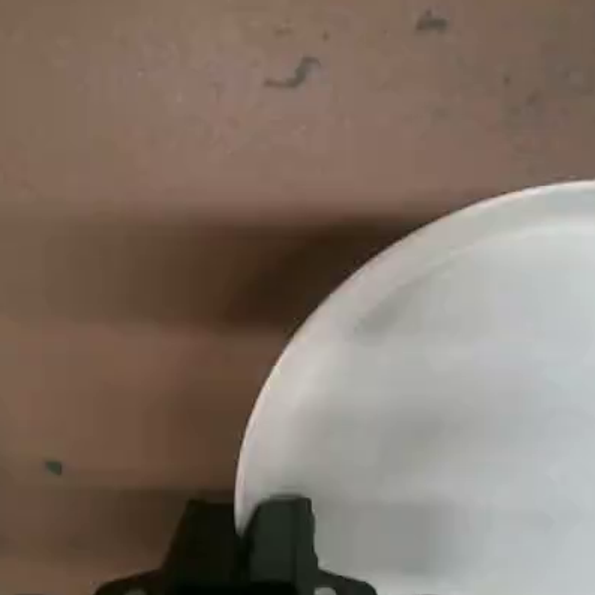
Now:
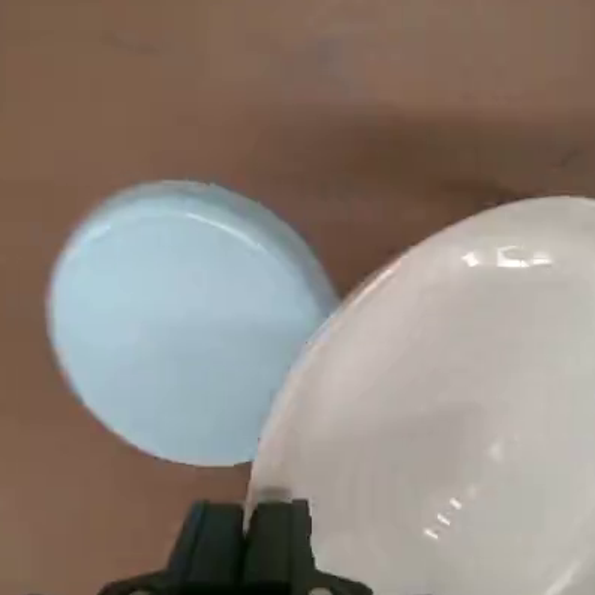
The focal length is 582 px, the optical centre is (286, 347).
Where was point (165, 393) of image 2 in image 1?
out of view
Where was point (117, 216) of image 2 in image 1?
out of view
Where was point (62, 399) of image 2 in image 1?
out of view
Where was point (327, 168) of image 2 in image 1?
out of view
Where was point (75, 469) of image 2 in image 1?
out of view
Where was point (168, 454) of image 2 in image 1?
out of view
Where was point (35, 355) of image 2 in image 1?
out of view
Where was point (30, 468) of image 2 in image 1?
out of view
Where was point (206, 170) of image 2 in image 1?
out of view
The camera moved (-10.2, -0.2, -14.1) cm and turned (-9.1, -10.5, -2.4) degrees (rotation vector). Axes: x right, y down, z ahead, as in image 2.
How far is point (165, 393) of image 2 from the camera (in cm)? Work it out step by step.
Same point in image 1: out of view, so can't triangulate
Estimated depth ≈ 34.7 cm
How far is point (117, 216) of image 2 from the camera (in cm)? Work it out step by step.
Same point in image 1: out of view, so can't triangulate
Estimated depth ≈ 30.8 cm
